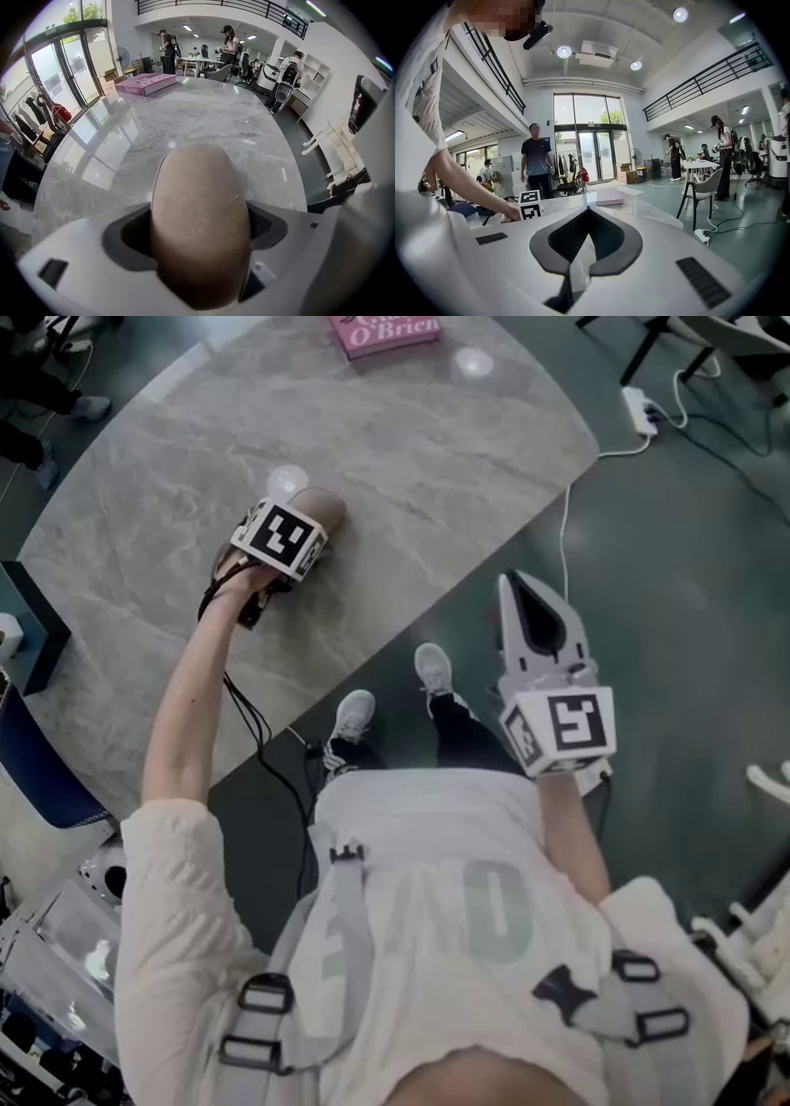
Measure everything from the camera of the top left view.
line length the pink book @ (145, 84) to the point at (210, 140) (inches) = 11
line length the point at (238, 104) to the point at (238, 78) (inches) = 173
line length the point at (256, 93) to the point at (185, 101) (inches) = 137
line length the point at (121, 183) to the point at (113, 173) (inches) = 1
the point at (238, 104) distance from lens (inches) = 9
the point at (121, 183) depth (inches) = 4
